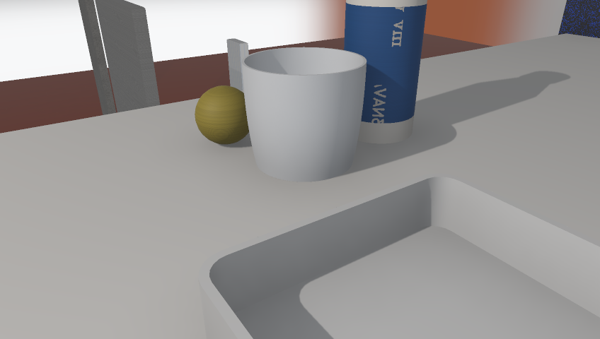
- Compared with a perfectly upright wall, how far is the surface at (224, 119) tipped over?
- 11 deg.
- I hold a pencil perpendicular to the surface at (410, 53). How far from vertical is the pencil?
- 90 deg.
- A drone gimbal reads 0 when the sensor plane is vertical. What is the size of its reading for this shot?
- 27 deg.
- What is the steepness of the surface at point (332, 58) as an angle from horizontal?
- 90 deg.
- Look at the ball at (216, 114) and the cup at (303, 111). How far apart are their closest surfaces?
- 0.7 centimetres.
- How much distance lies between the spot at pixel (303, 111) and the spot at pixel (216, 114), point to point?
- 7.4 centimetres.
